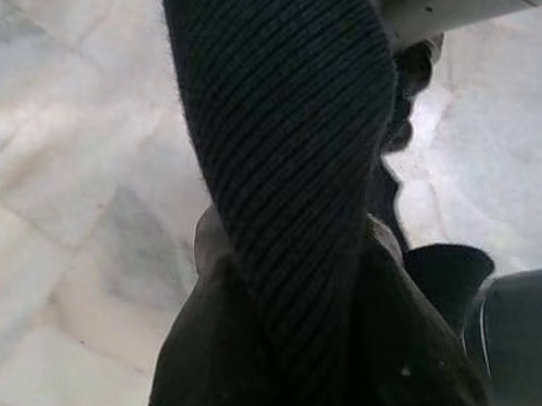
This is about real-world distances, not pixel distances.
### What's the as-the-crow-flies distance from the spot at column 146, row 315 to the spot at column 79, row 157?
27.4cm

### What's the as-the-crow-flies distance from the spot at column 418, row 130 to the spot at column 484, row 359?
60.9cm

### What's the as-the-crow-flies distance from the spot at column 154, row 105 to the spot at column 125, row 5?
18.1cm

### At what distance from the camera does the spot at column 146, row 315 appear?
77.6cm

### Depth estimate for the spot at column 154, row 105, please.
80.6cm

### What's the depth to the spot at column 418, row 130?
80.6cm

